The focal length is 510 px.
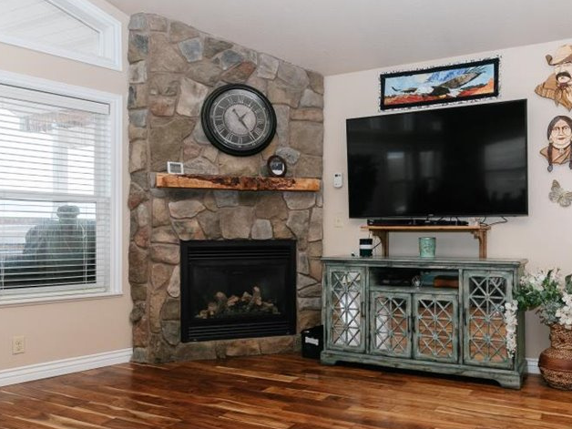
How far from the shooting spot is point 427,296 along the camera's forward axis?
3.54 m

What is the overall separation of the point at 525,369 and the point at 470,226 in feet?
3.75

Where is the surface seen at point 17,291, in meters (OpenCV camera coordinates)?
(-1.86, 0.56, 3.92)

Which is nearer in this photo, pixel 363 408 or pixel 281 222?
pixel 363 408

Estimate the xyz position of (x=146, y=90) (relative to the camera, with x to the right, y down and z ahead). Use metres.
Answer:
(-1.03, -0.93, 4.25)

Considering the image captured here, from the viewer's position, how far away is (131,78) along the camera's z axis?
4357 millimetres

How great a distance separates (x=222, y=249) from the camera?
14.3ft

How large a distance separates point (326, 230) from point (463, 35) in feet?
6.50

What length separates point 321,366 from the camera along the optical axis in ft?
12.8

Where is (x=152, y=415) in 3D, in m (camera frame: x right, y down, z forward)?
(-0.73, 1.14, 2.91)

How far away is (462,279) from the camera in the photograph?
3412mm

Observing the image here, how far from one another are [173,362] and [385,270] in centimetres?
183

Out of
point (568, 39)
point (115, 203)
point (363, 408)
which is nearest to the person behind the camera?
point (363, 408)

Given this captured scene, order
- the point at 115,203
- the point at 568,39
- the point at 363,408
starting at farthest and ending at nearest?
the point at 115,203 > the point at 568,39 > the point at 363,408

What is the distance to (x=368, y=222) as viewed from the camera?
166 inches

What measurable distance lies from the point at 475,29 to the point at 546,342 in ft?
7.77

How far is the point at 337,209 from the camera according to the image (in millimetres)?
4614

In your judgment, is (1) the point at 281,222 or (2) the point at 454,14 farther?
(1) the point at 281,222

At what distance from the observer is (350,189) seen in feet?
14.1

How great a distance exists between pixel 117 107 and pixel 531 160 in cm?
322

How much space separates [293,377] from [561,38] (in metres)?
3.12

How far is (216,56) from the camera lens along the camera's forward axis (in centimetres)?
443
